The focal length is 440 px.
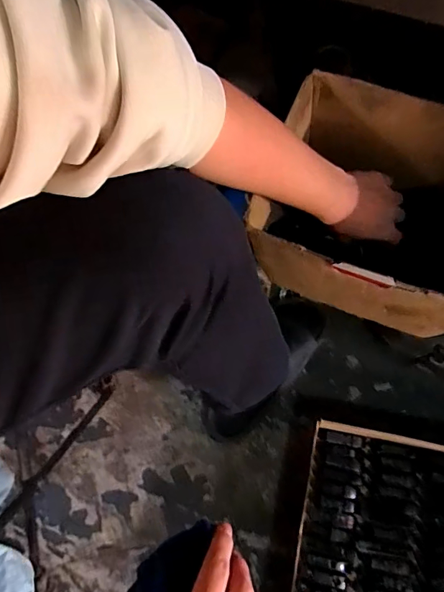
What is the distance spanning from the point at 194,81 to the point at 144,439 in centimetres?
63.3

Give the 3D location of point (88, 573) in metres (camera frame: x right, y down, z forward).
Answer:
(-0.201, 0.422, 0.695)

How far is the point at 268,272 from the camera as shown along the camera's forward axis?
0.532m

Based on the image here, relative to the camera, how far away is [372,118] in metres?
0.472

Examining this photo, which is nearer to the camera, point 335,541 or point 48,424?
point 335,541

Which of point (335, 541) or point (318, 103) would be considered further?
point (335, 541)

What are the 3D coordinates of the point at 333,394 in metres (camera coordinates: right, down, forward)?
(0.197, 0.173, 0.761)

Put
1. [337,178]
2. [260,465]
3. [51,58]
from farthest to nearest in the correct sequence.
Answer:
[260,465] > [337,178] > [51,58]

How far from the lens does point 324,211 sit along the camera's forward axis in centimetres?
44.5

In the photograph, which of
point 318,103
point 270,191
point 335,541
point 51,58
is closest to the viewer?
point 51,58

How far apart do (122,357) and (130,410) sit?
0.469 m

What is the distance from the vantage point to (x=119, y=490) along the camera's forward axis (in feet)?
2.395

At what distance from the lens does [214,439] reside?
74.4 centimetres

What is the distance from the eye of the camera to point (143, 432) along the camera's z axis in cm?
76.8

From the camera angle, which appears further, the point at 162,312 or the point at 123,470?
the point at 123,470

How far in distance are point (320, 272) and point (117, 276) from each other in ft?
0.746

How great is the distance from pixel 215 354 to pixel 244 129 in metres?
0.327

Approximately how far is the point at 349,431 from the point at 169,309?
506mm

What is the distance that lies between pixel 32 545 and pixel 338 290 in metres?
0.630

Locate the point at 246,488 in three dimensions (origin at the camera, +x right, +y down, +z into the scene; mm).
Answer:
(42, 315, 723)

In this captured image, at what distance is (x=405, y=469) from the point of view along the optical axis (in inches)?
26.68

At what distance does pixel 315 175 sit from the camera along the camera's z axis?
40.2 centimetres

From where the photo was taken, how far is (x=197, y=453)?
2.432ft
